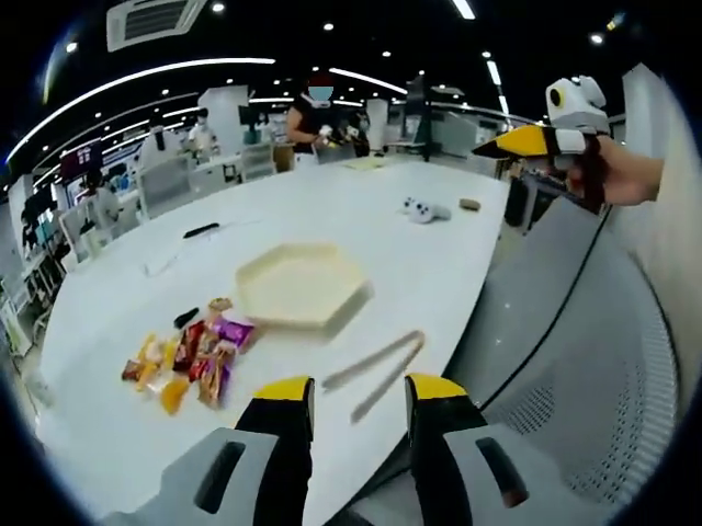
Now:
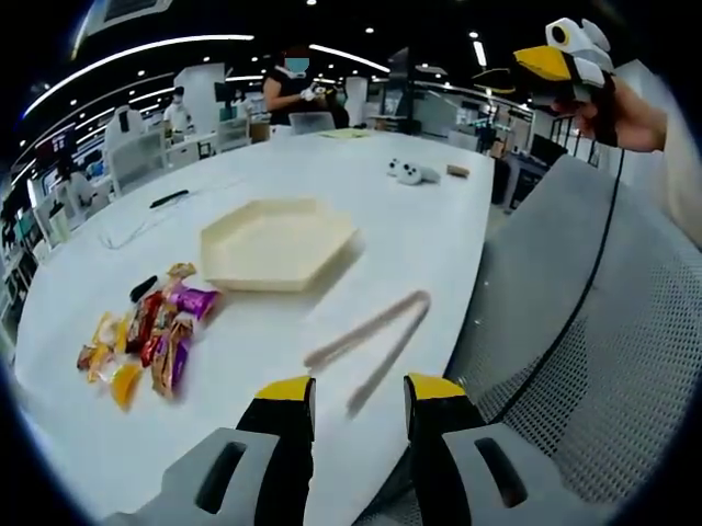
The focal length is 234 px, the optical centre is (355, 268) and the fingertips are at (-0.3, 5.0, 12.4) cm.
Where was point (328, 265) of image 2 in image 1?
[343, 308]
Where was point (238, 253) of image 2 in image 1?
[268, 292]
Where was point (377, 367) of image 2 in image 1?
[377, 387]
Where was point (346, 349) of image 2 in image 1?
[354, 374]
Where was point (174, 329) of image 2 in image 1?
[220, 355]
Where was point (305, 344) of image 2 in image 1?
[322, 371]
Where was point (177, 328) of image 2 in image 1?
[222, 354]
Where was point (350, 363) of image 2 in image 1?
[356, 384]
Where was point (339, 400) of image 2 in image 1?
[344, 414]
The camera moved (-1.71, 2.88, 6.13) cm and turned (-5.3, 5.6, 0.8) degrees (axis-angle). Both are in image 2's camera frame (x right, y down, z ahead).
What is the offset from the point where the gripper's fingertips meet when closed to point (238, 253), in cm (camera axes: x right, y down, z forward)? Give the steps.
Match in image 1: (268, 292)
Lens distortion: too large to triangulate
Depth ≈ 28.0 cm
Right of the camera ≈ -15.4 cm
Down from the camera ≈ -2.0 cm
Offset = (right, down, depth) − fingertips = (-15.4, -2.0, 28.0) − (-0.3, 5.0, 12.4) = (-15.1, -7.0, 15.6) cm
Between the fingers? no
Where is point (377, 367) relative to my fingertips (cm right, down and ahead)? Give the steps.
Match in image 1: (377, 387)
Lens distortion: small
Without the rotation = (377, 387) rotated by (5.3, -5.6, -0.8) degrees = (355, 360)
Shift in x = 355 − 377 = -22 px
Pixels from centre = 355 − 355 = 0 px
Depth = (focal length × move right − pixels from centre × move ahead) ÷ shift = (234 × (-1.71) − 0 × 6.13) ÷ (-22) = (-400.14 − 0) ÷ (-22) = -400.14 ÷ (-22) = 18.2 cm
Right of the camera ≈ 1.8 cm
Down from the camera ≈ 8.3 cm
Offset = (right, down, depth) − fingertips = (1.8, 8.3, 18.2) − (-0.3, 5.0, 12.4) = (2.1, 3.3, 5.8) cm
Between the fingers? no
